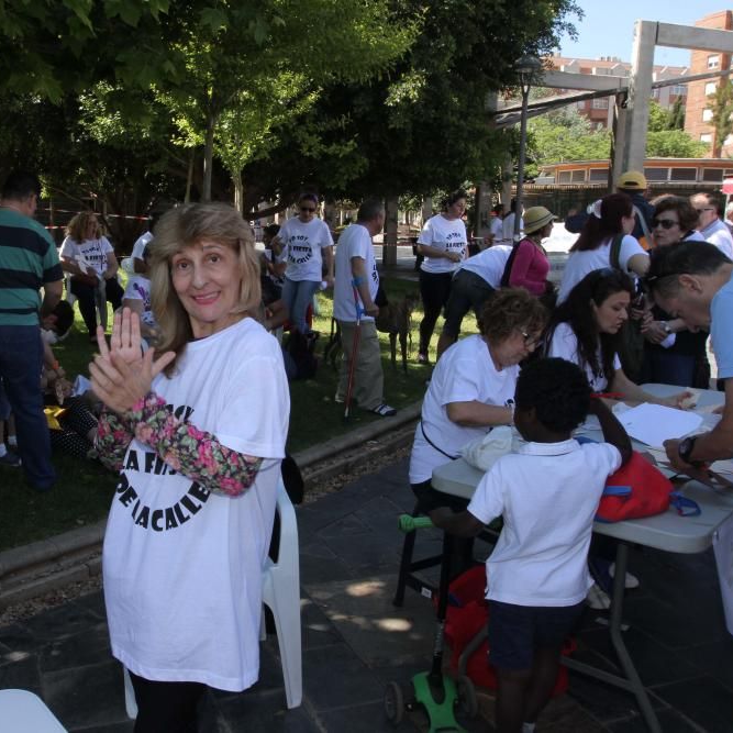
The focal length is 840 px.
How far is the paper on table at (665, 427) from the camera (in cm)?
370.7
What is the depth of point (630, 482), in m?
2.71
